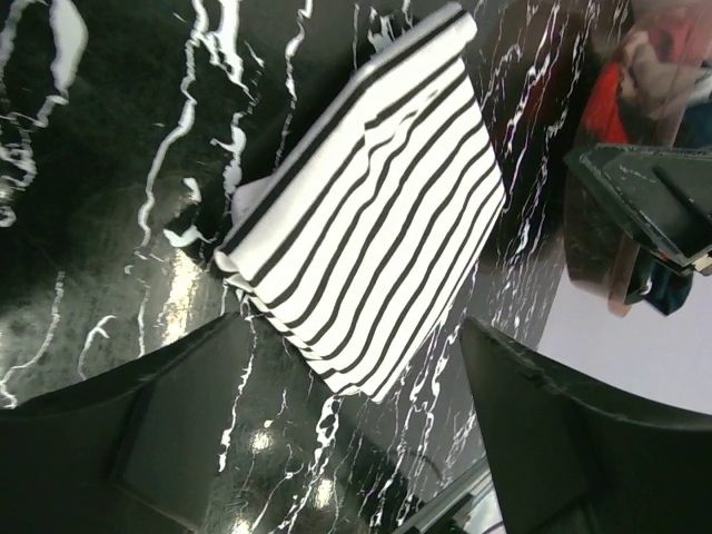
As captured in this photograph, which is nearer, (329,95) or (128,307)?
(128,307)

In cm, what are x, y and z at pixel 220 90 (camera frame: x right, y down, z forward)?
(-5.6, -7.4, 17.7)

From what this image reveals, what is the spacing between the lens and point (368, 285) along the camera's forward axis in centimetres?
25.8

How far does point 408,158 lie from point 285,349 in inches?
5.30

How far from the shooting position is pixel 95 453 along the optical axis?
64 millimetres

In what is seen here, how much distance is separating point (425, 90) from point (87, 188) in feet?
0.583

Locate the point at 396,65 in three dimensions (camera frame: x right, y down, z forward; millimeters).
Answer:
(20, -106, 222)

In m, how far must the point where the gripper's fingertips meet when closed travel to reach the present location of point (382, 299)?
0.124

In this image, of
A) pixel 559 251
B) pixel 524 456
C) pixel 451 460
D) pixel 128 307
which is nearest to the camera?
pixel 524 456

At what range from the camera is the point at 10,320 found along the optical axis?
144mm

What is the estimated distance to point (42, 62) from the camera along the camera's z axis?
5.15 inches

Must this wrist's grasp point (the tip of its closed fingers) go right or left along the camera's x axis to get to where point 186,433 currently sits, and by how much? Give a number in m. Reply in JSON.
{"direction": "left", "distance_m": 0.037}

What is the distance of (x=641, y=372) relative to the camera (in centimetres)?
71.9

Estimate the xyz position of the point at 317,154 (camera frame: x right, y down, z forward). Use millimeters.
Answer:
(-18, -53, 197)

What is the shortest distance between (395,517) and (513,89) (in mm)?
452

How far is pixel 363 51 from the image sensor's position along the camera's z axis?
23.3cm

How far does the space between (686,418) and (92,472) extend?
0.094 m

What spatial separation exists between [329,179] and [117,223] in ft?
0.297

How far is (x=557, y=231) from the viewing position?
640mm

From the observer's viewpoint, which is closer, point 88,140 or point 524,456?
point 524,456

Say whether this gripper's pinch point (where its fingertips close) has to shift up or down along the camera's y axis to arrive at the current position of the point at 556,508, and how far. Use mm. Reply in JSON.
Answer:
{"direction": "down", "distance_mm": 23}

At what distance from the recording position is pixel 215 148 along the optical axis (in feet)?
0.600

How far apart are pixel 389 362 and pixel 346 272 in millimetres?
96

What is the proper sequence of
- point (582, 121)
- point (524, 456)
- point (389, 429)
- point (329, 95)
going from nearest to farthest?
point (524, 456), point (329, 95), point (389, 429), point (582, 121)

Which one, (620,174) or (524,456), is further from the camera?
(620,174)

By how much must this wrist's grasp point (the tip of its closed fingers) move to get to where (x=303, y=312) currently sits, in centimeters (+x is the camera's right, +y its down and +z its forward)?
(-2.5, 0.1, 6.5)

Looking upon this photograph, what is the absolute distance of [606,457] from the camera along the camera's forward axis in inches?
2.39
